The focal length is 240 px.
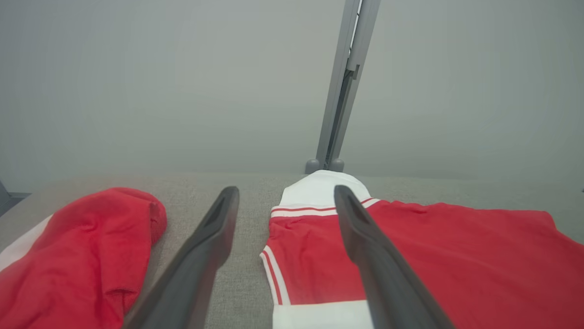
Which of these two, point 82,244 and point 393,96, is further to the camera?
point 393,96

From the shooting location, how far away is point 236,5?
1.628 feet

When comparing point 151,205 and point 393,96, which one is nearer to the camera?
point 151,205

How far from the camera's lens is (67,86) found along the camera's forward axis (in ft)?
1.778

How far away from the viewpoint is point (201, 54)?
0.539 meters

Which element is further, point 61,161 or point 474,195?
point 61,161

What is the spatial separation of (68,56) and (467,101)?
3.226ft

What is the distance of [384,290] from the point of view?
0.204 ft

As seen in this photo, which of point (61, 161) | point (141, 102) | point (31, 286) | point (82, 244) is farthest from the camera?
point (61, 161)

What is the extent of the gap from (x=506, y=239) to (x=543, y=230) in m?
0.064

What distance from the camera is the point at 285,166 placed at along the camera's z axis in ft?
2.341

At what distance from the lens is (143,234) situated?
8.44 inches

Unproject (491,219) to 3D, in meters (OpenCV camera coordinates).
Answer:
(0.288, 0.079, 0.333)

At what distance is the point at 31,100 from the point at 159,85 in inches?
12.72

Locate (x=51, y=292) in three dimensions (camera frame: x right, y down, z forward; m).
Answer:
(-0.184, 0.097, 0.166)

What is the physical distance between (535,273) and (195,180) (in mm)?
468

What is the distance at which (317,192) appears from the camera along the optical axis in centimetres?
34.8

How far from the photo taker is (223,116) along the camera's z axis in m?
0.617

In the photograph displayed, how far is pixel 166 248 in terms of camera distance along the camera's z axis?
0.812 ft

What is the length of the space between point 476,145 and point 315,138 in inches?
19.59

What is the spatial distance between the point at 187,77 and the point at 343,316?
571 millimetres

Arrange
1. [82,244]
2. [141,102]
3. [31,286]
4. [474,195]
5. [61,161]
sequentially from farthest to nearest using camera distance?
[61,161], [141,102], [474,195], [82,244], [31,286]

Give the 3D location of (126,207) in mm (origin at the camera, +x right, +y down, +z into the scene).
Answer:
(-155, 40, 217)
